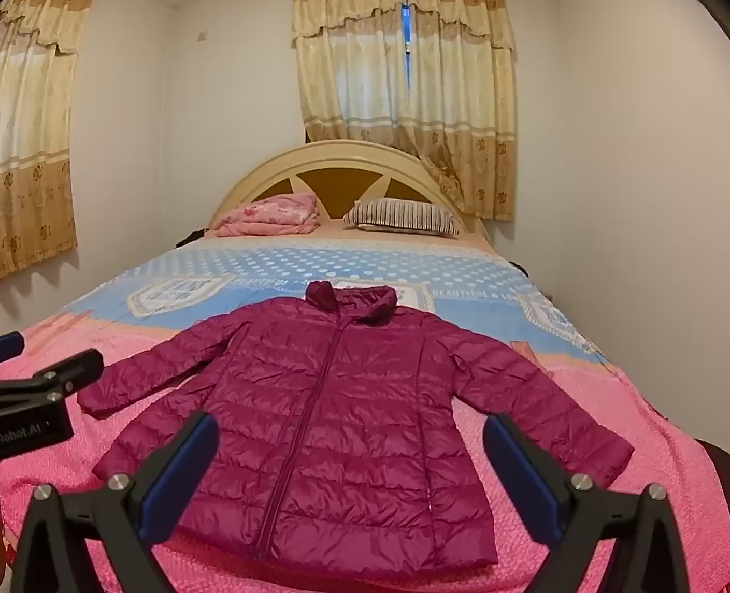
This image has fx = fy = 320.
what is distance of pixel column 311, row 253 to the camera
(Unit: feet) 3.9 ft
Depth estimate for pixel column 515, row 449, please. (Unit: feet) 0.3 ft
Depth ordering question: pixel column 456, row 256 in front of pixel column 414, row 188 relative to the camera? Yes
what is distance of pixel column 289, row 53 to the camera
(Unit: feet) 5.4 ft
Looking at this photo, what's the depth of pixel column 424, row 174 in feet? 6.0 ft
